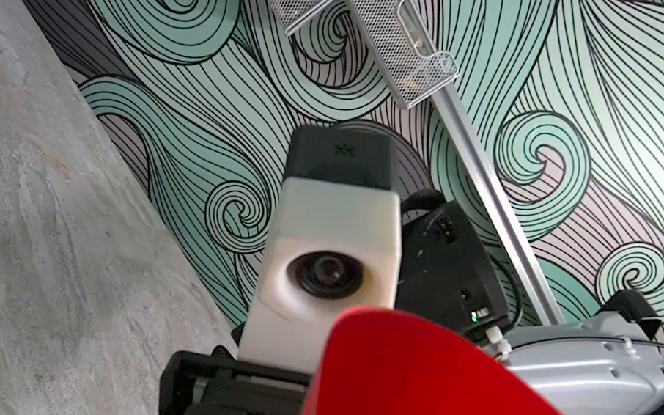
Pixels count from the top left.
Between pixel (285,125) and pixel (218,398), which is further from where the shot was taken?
Pixel (285,125) is farther.

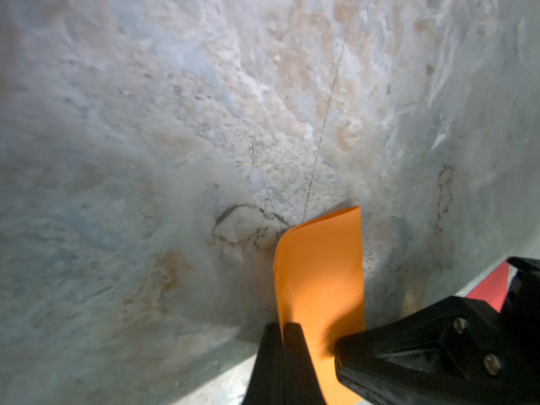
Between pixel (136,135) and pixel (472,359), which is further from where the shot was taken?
Pixel (472,359) is farther.

